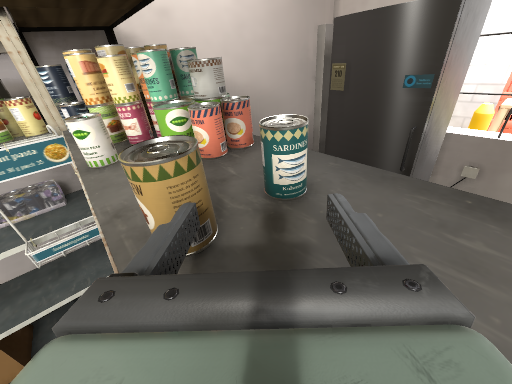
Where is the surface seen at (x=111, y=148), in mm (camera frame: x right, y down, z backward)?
(-266, -80, -414)

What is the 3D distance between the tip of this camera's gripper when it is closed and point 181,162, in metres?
0.07

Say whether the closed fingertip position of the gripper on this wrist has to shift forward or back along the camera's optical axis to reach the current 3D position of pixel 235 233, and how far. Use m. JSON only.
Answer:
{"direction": "forward", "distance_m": 0.061}

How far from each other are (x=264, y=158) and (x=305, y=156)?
45 mm

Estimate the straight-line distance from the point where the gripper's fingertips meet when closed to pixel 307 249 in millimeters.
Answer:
65

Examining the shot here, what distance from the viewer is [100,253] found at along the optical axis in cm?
110.3

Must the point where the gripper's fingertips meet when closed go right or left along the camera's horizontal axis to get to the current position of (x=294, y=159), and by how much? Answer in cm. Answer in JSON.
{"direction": "right", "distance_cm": 3.7}

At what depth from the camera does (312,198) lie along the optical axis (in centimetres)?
26.4

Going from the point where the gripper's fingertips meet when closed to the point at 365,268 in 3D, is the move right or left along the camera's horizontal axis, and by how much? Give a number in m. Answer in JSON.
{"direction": "right", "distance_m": 0.031}

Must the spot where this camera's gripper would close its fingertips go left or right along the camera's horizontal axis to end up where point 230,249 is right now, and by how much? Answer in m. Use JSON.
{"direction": "left", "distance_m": 0.027}

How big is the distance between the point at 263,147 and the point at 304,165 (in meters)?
0.05

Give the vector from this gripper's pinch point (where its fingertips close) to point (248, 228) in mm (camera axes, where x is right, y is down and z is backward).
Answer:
(-12, 24, -65)

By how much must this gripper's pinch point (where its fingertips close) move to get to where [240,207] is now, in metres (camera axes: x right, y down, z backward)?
(-0.022, 0.005, -0.098)

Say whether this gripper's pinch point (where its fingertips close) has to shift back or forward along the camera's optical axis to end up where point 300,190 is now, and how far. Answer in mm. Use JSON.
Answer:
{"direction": "forward", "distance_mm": 99}

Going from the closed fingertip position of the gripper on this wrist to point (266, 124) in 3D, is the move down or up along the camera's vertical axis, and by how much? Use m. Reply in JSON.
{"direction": "up", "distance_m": 0.088}

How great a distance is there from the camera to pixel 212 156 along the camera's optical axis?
1.286ft

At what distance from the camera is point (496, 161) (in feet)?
4.70

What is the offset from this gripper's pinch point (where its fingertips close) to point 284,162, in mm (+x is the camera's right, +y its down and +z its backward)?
(26, -45, -76)

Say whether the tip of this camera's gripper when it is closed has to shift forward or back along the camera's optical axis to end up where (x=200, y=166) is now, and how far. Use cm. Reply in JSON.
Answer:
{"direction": "forward", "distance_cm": 2.2}

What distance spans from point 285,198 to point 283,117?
95 millimetres
